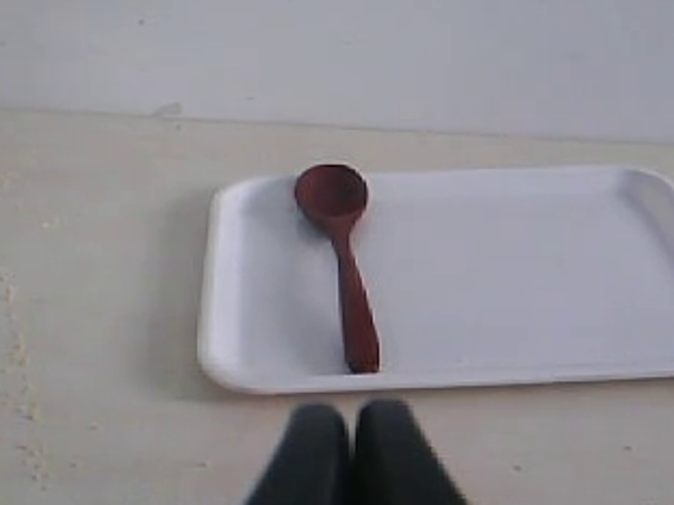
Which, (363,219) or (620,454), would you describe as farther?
(363,219)

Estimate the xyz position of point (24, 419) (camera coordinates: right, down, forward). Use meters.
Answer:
(-0.129, 0.069, 0.451)

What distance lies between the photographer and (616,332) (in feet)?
1.631

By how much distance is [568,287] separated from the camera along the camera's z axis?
0.532 meters

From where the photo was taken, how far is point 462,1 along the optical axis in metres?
0.646

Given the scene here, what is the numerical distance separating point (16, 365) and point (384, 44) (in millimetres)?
312

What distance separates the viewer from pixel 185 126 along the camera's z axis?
704 millimetres

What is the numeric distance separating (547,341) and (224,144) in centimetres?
27.5

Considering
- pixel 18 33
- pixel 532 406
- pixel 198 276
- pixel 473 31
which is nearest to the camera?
pixel 532 406

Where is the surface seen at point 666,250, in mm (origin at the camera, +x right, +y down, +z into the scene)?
(173, -1, 561)

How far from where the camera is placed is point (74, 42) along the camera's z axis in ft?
2.299

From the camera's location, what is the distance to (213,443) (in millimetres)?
437

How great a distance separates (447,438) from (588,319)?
0.110m

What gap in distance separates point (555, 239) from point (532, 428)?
0.155 m

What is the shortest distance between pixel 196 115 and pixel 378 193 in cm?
16.7

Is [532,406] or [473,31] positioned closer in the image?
[532,406]

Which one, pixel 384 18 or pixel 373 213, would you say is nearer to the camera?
pixel 373 213

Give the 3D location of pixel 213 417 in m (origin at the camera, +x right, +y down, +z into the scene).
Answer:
(-0.051, 0.068, 0.451)

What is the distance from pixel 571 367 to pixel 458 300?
0.076 m

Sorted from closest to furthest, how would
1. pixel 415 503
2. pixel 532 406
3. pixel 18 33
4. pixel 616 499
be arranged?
pixel 415 503 < pixel 616 499 < pixel 532 406 < pixel 18 33

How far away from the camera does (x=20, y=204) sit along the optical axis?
612 millimetres

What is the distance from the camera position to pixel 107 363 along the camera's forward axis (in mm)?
484

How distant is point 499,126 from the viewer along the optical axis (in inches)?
27.07
